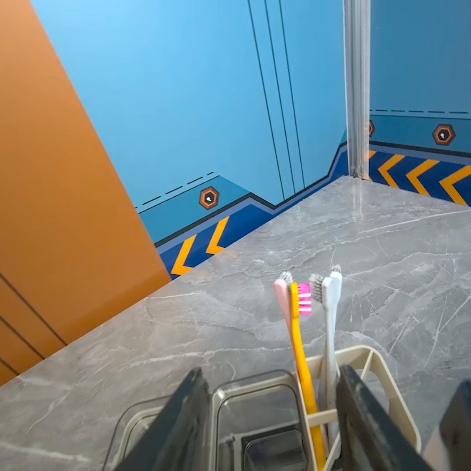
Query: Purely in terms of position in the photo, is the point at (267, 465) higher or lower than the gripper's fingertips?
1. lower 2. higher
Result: 1. lower
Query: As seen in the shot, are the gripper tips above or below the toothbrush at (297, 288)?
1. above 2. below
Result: 2. below
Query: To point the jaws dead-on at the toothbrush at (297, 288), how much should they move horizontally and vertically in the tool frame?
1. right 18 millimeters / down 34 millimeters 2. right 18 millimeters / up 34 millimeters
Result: 1. right 18 millimeters / down 34 millimeters
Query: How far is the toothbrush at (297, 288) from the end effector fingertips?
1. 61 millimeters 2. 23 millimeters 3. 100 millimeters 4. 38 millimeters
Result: 3. 100 millimeters
